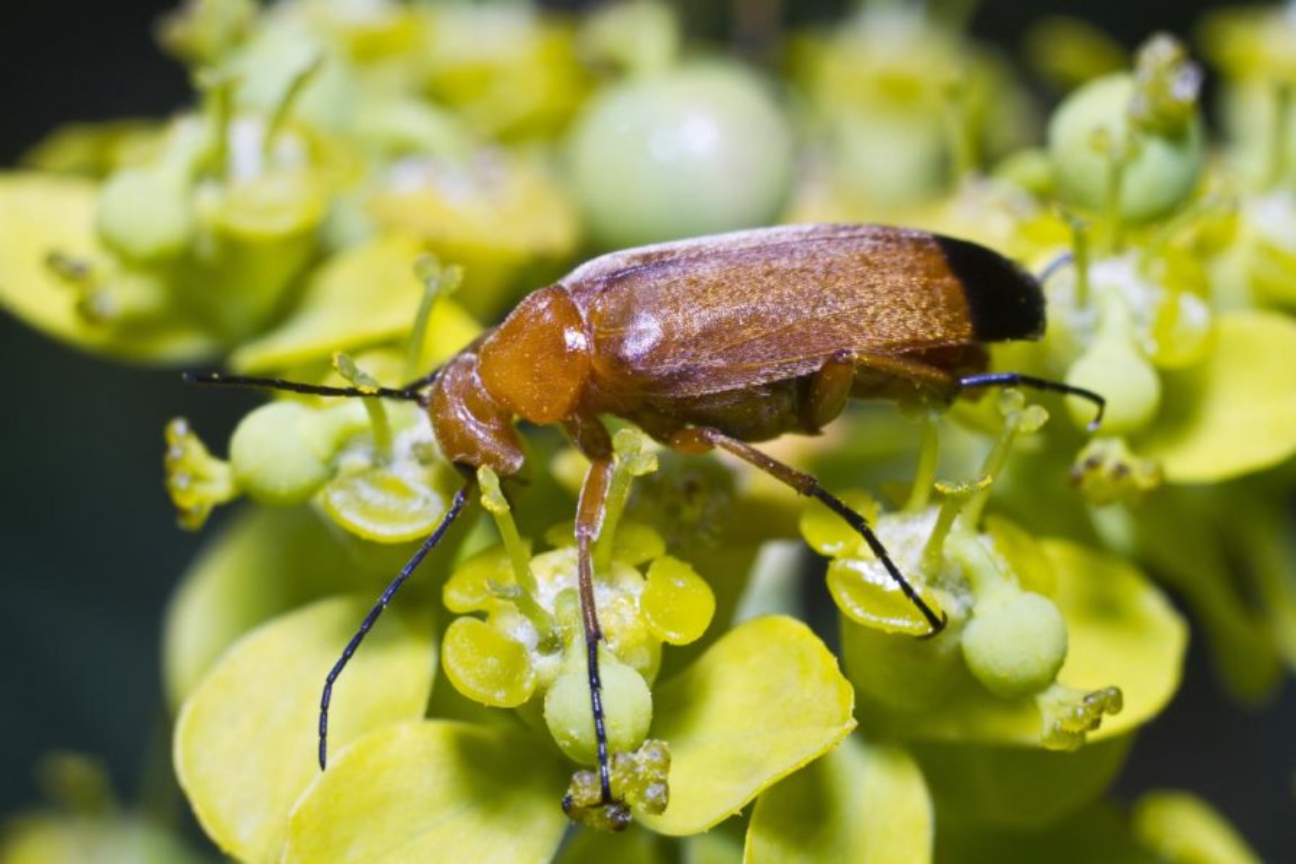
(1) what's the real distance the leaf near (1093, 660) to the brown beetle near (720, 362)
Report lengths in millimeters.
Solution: 8
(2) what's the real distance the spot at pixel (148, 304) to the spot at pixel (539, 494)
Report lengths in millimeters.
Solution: 9
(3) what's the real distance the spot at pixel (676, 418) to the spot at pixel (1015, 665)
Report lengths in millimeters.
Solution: 7
